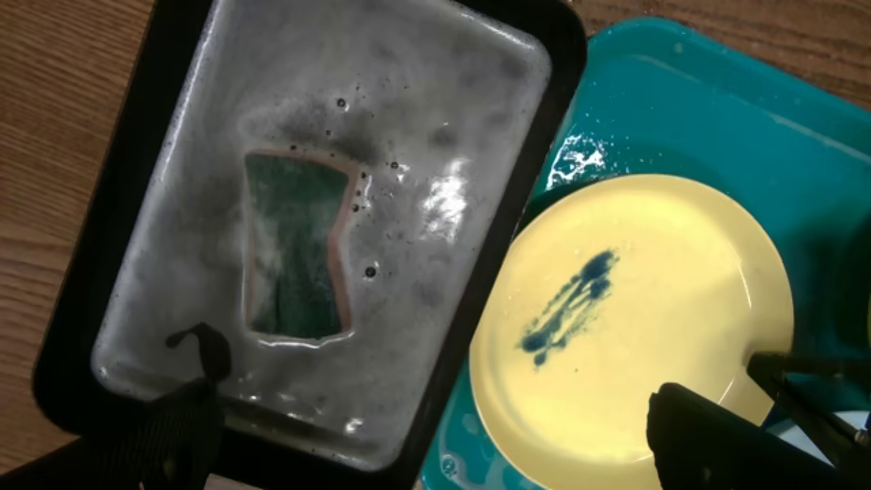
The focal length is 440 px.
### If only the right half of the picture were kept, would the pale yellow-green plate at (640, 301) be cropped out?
no

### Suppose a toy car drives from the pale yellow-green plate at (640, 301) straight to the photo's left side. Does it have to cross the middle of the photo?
yes

